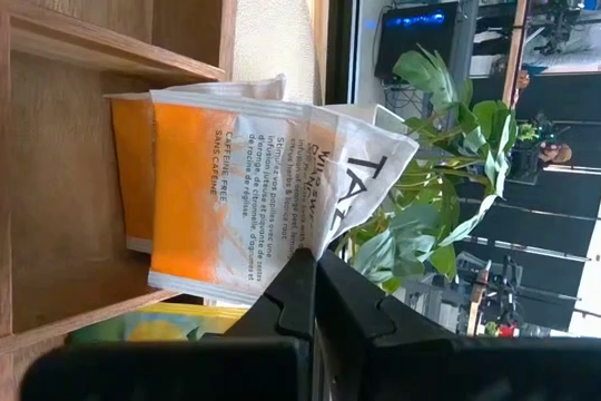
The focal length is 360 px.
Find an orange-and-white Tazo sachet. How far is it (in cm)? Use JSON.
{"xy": [278, 172], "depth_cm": 10.3}
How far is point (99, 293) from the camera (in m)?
0.112
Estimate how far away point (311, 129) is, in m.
0.098
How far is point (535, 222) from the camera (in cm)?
334.4
